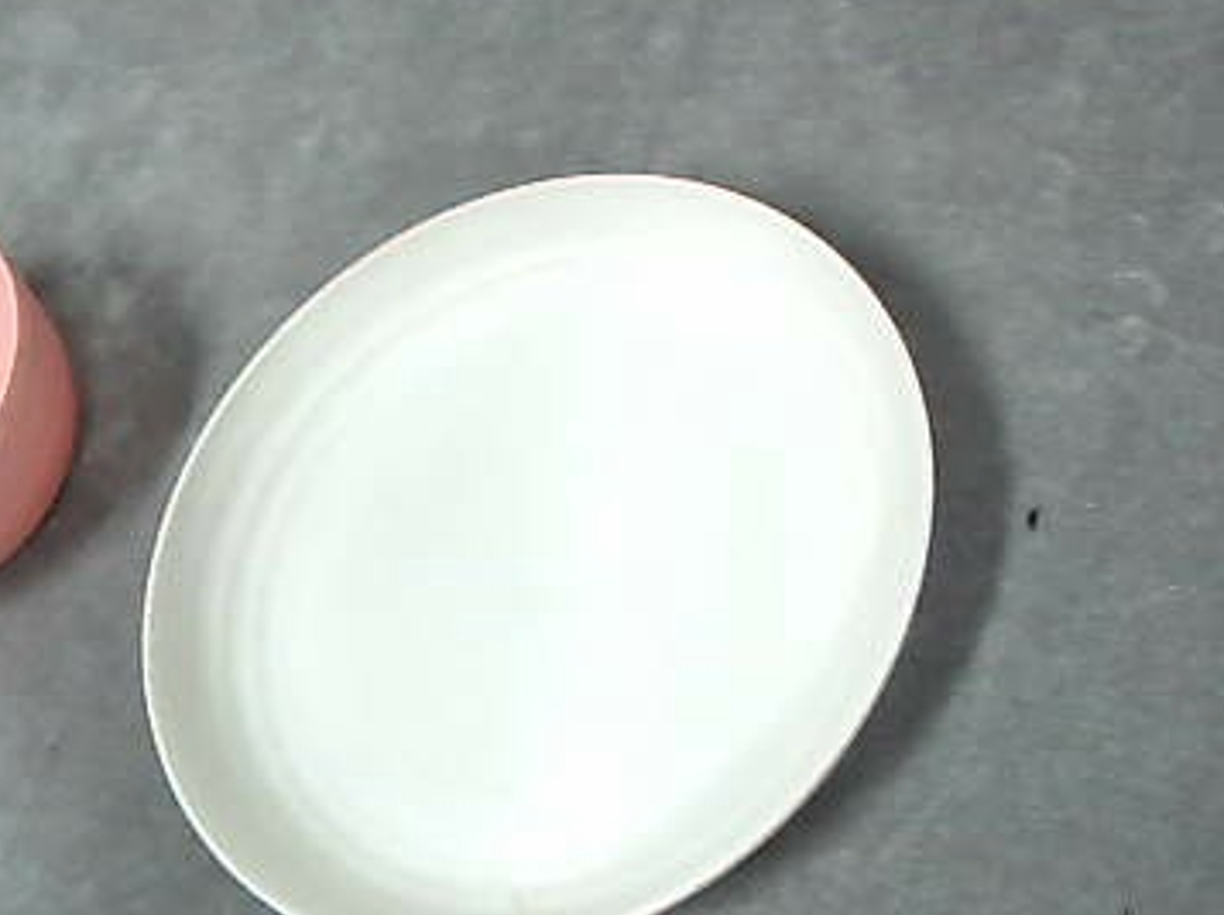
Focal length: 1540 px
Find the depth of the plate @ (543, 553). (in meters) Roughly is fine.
0.38 meters.
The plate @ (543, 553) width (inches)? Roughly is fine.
8 inches.
